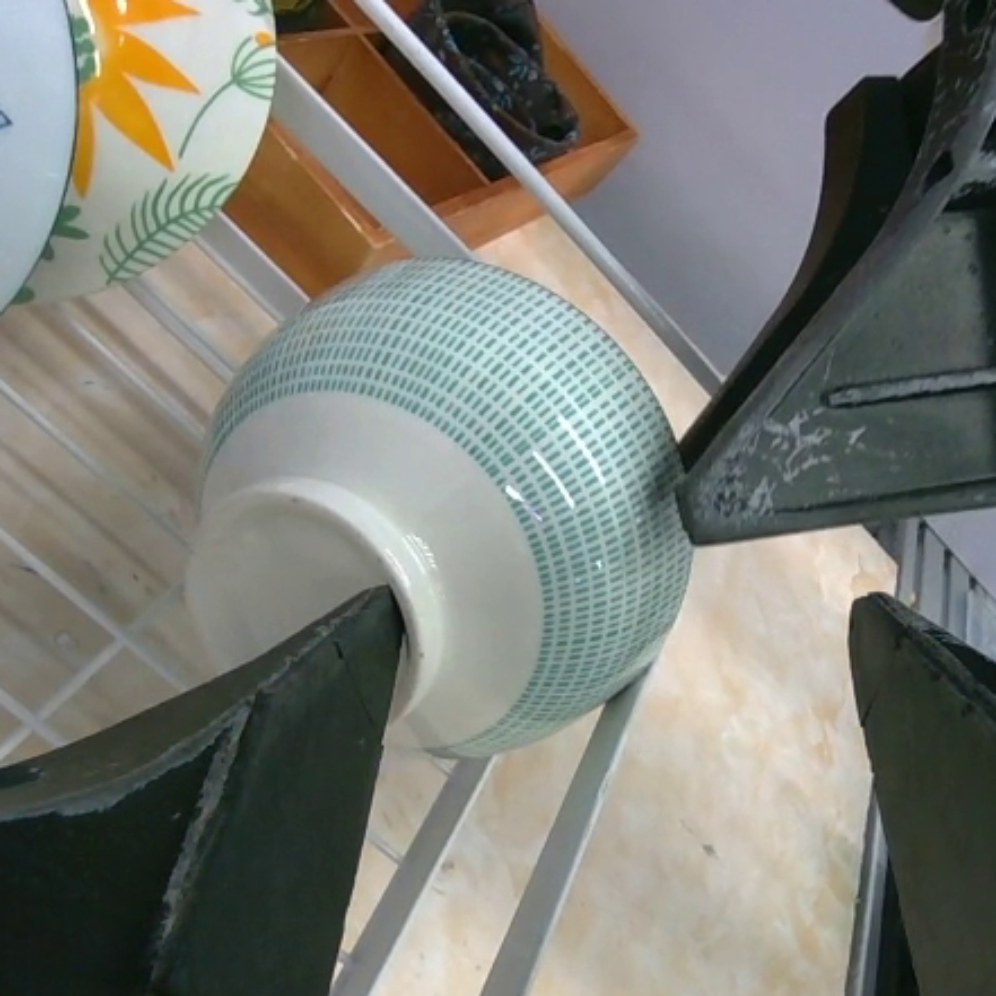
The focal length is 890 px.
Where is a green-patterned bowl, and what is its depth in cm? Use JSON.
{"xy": [441, 434], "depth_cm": 15.3}
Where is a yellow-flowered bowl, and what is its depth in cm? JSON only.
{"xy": [175, 48], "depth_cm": 18.3}
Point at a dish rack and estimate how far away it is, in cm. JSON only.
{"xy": [46, 450], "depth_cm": 24.7}
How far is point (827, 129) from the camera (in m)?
0.215
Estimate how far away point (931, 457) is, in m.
0.168
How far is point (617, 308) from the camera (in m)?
0.503
